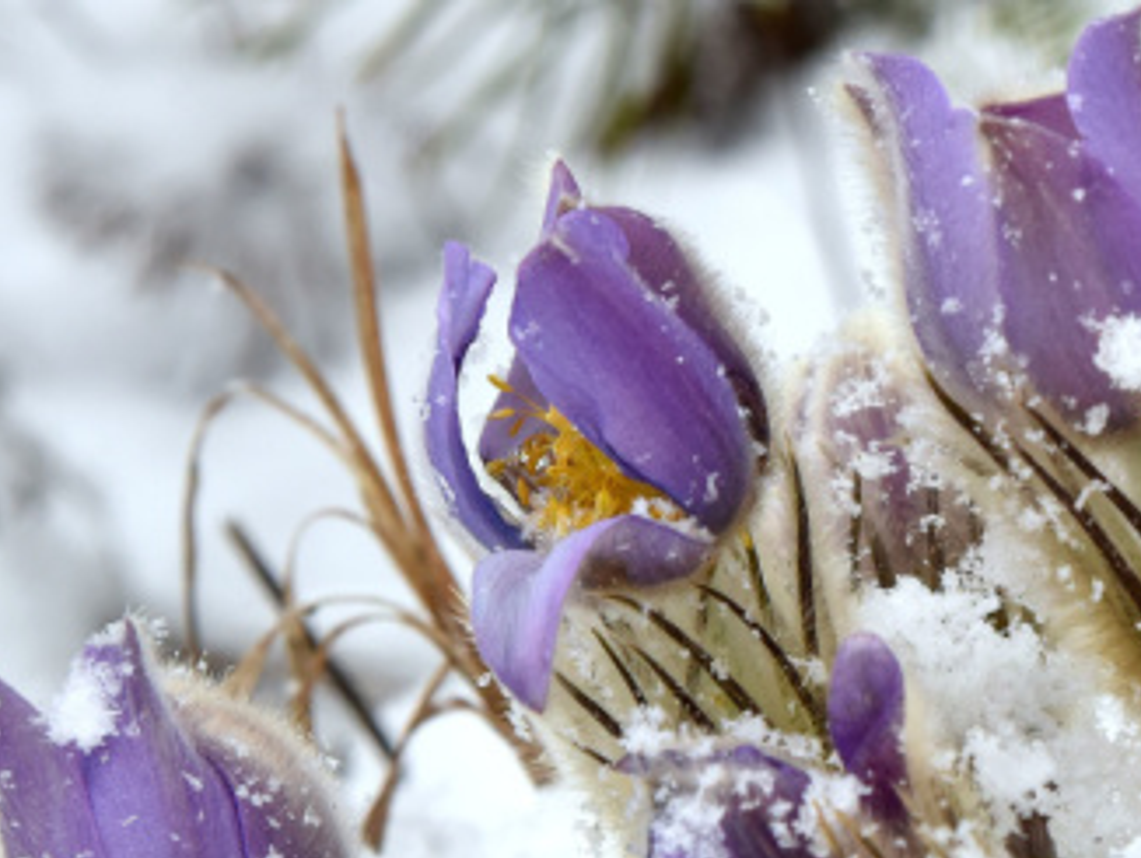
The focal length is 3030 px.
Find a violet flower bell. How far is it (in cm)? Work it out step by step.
Location: (589, 429)
Opposite edges: (540, 702), (624, 211)
Size in the image = sqrt((624 - 540)^2 + (702 - 211)^2) = 498 px
True size ≈ 4.3 cm
Depth = focal length * true size / size in the image = 3030 * 4.3 / 498 = 26.2 cm
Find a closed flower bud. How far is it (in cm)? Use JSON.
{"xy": [152, 842], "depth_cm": 25.8}
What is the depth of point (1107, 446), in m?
0.26
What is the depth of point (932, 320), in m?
0.26
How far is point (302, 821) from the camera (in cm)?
26.7
